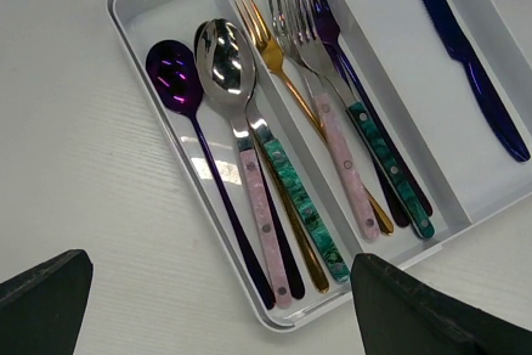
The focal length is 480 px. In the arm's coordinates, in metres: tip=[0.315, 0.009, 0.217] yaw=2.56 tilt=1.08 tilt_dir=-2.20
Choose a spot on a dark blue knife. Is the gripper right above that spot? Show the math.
Dark blue knife: at (462, 55)
Spot straight below the gripper: (206, 283)
Gap right in the picture: about 0.201 m
Gap up in the picture: about 0.184 m
Picture right, in the arm's axes = (cos(yaw), sin(yaw)) = (cos(2.56), sin(2.56)) = (-0.836, 0.549)
Picture up, in the arm's axes = (-sin(yaw), cos(yaw)) = (-0.549, -0.836)
Move = gap right * picture right + gap up * picture up = 0.201 * (-0.836, 0.549) + 0.184 * (-0.549, -0.836) = (-0.269, -0.043) m
Goal = tip + move = (0.315, 0.009) + (-0.269, -0.043) = (0.046, -0.034) m
Length of the move = sqrt((-0.269)^2 + (-0.043)^2) = 0.272 m
Lined up (within 0.02 m)? 0.272 >= 0.02, so no
